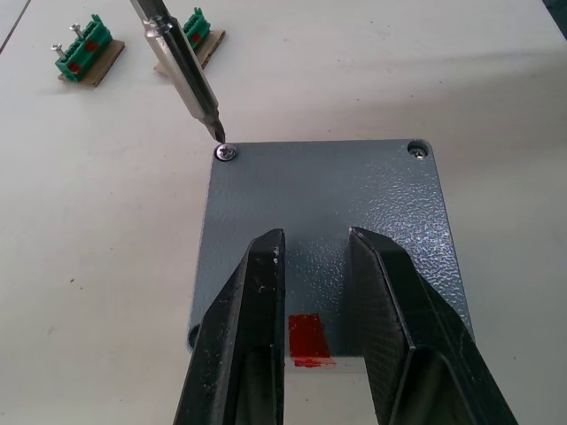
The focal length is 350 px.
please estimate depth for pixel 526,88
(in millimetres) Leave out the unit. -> 216
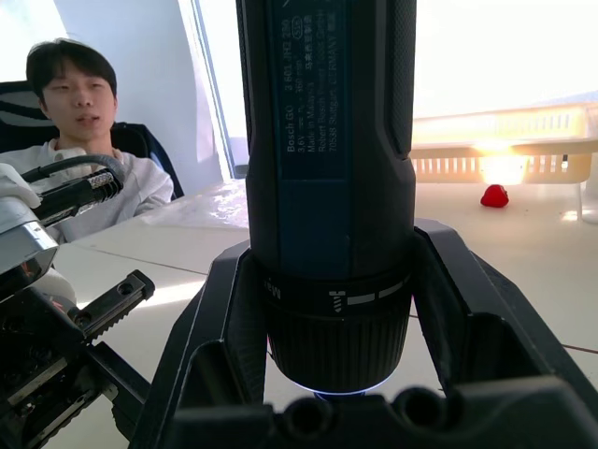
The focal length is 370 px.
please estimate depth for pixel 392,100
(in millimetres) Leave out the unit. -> 65
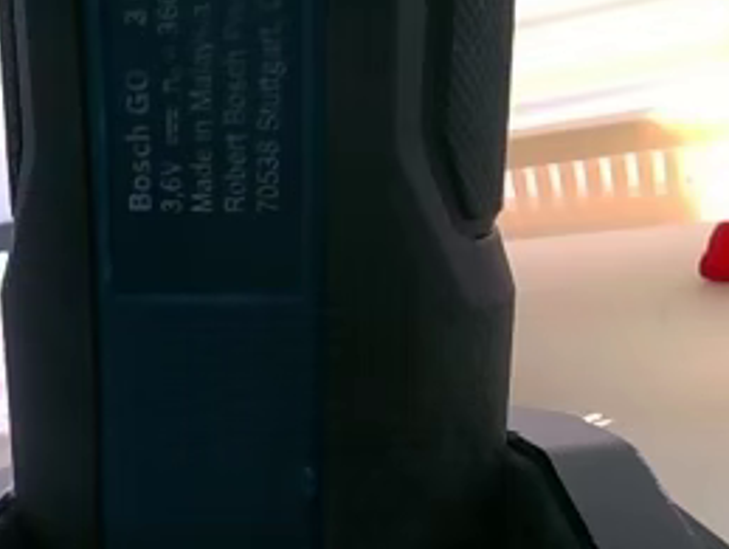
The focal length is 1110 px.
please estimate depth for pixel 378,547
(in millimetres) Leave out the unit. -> 74
